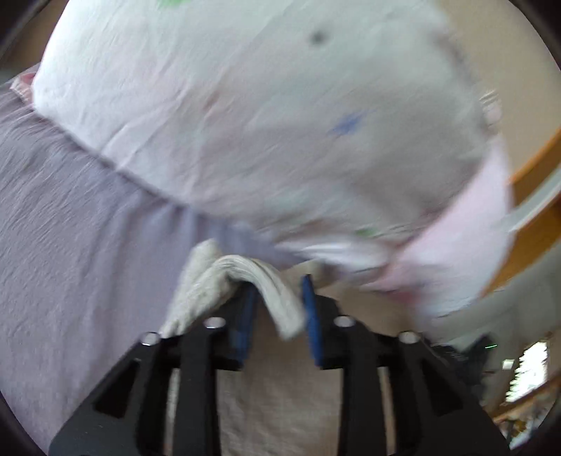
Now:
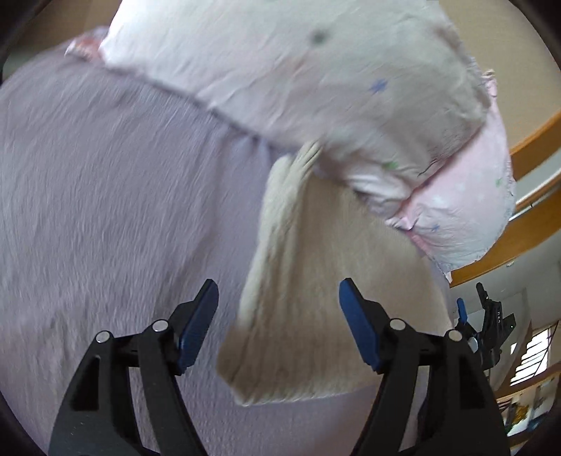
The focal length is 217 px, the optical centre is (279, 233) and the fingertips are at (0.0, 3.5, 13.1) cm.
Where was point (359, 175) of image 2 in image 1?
[323, 246]
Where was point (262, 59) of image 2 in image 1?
[157, 101]
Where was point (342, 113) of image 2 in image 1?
[290, 172]
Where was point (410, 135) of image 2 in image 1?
[395, 189]
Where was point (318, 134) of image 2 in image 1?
[255, 204]
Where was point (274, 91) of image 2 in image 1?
[180, 145]
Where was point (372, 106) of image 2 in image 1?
[338, 157]
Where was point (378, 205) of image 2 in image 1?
[350, 275]
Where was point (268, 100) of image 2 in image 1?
[176, 160]
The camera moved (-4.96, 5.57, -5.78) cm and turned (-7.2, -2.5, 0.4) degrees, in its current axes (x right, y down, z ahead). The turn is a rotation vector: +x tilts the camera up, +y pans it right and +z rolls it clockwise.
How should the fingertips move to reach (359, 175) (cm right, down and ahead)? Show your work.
Match in image 1: (323, 246)
Lens distortion: too large to triangulate
Depth by eye ≈ 28.2 cm
Right of the camera ≈ 11.3 cm
Down from the camera ≈ -8.2 cm
Offset = (right, down, depth) - fingertips = (11.3, -8.2, 28.2) - (0.0, 3.5, 13.1) = (11.3, -11.7, 15.1) cm
Between the fingers? no
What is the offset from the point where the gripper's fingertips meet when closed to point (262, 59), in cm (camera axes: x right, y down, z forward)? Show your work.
Match in image 1: (157, 101)
Lens distortion: too large to triangulate
Depth by eye ≈ 15.0 cm
Right of the camera ≈ -1.5 cm
Down from the camera ≈ -15.9 cm
Offset = (right, down, depth) - fingertips = (-1.5, -15.9, 15.0) - (0.0, 3.5, 13.1) = (-1.5, -19.4, 1.9) cm
Between the fingers? no
